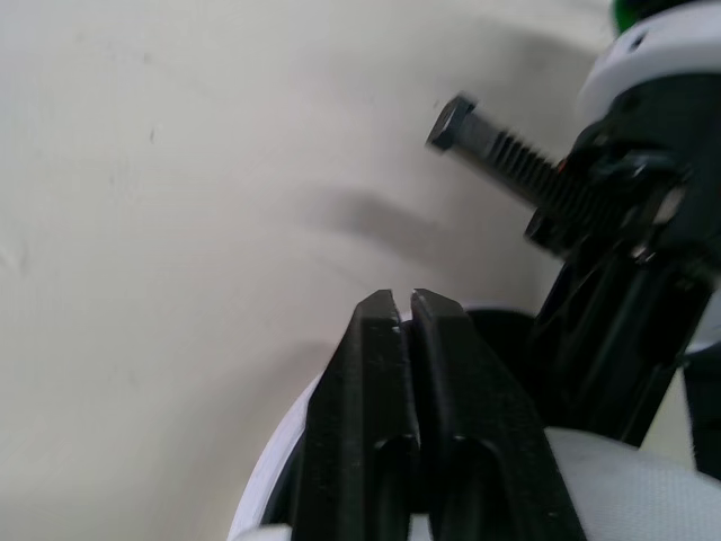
Operator: Which is nearer to us in this shot, the surface at [603, 333] or the surface at [397, 242]?
A: the surface at [603, 333]
B: the surface at [397, 242]
Robot: A
Operator: I'd like the distance from the camera to the surface at [498, 373].
A: 0.067 m
B: 0.107 m
Robot: A
Operator: Find the depth of the surface at [651, 65].
A: 0.103 m
B: 0.206 m
Robot: A
Operator: In this picture, how far from the camera is the surface at [602, 118]?
A: 0.071 m
B: 0.113 m
C: 0.181 m
D: 0.044 m
Robot: B
Operator: In this picture, how far from the camera is the surface at [138, 271]?
A: 0.024 m
B: 0.011 m
C: 0.051 m
D: 0.111 m
Robot: D
Operator: Give the 3D distance separating the surface at [397, 242] and the surface at [498, 373].
A: 0.517 m
B: 0.270 m
C: 0.074 m
D: 0.141 m
Robot: C
